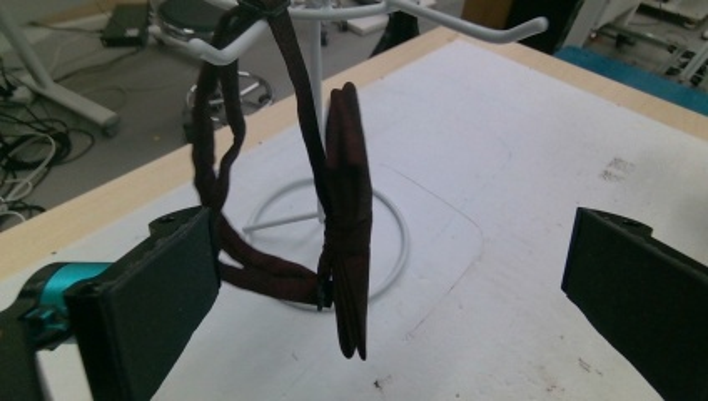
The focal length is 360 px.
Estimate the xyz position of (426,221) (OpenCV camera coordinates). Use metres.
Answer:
(0.065, 0.019, 0.328)

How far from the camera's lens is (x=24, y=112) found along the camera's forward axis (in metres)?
1.422

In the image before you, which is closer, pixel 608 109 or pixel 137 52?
pixel 608 109

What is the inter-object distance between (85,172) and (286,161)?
123.0 cm

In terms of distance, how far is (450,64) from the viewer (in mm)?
529

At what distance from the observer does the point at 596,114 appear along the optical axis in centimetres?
46.5

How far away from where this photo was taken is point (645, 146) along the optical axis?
16.76 inches

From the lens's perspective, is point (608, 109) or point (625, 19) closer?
point (608, 109)

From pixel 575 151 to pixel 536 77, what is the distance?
0.533ft

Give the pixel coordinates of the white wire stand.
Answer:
(323, 126)

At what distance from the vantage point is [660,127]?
1.483 ft

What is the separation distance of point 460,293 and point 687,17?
3228 millimetres

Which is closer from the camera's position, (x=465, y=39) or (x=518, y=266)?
(x=518, y=266)

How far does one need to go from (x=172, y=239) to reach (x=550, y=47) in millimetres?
2225

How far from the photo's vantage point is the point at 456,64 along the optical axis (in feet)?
1.740

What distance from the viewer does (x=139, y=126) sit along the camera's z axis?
1429 millimetres

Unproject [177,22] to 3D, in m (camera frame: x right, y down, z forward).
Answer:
(-0.485, -0.490, 0.990)

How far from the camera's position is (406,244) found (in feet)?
1.007
